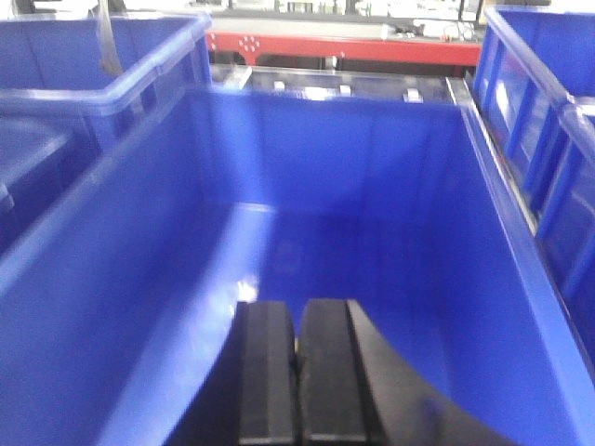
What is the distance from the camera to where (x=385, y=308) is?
0.495 m

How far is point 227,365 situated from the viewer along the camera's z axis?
90mm

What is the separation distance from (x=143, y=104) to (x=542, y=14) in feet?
2.513

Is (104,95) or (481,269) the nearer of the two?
(481,269)

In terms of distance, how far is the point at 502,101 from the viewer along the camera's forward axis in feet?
2.641

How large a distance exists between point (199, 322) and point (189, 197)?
17.5cm

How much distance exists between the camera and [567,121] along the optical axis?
509 millimetres

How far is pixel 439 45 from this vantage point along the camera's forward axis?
1327 mm

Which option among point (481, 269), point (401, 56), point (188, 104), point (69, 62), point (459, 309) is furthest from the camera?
point (401, 56)

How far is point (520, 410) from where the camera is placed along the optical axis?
0.287 m

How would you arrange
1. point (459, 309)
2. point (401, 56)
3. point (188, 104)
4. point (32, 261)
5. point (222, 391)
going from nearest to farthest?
point (222, 391) < point (32, 261) < point (459, 309) < point (188, 104) < point (401, 56)

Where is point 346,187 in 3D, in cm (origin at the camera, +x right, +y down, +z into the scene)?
(6.4, -2.7, 59.6)

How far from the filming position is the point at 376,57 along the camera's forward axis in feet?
4.427

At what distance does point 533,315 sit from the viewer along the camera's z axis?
11.13 inches

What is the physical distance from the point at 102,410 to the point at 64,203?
0.577ft

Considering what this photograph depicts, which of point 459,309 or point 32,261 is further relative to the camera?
point 459,309

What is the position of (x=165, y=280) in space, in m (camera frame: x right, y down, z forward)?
(-0.145, 0.080, 0.512)

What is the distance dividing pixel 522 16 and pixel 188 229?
29.20 inches

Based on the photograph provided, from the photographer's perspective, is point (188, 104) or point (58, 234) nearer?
point (58, 234)

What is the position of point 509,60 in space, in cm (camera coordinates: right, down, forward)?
(35.1, -24.3, 76.5)

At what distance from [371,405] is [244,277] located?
45.7cm

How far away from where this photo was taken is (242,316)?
4.17 inches

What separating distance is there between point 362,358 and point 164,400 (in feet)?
1.187
